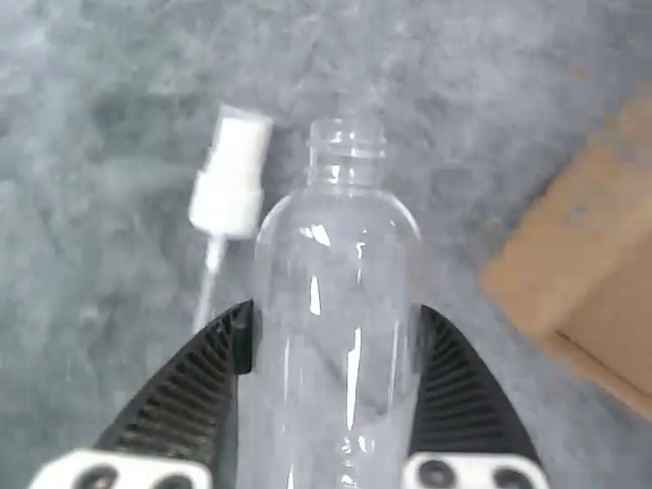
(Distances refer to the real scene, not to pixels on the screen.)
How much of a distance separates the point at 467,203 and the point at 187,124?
101 millimetres

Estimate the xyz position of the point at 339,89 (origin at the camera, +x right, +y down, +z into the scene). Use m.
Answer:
(0.002, -0.052, 0.153)

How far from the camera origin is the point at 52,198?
0.165 m

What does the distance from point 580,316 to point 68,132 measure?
20.1 cm

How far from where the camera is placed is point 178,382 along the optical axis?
9.5 cm

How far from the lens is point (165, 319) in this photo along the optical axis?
0.178 m

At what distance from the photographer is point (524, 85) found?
15.4cm

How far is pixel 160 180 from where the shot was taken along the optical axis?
0.163m

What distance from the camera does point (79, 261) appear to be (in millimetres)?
172

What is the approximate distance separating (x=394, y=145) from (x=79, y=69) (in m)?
0.108

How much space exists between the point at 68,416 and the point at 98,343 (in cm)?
3.9

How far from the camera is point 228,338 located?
113 mm

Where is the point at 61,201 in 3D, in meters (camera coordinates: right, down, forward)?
(-0.098, -0.016, 0.165)

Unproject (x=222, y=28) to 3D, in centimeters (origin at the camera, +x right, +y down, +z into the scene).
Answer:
(-3.6, -7.0, 14.8)

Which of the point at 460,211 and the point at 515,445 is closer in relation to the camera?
the point at 515,445

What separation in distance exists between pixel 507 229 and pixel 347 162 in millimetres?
65

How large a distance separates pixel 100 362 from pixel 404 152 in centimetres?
14.4

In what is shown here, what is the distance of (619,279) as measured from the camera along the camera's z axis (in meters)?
0.179

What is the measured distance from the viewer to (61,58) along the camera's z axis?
0.495 ft

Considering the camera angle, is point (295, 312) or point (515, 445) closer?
point (515, 445)

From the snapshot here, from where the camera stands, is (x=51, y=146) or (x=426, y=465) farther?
(x=51, y=146)
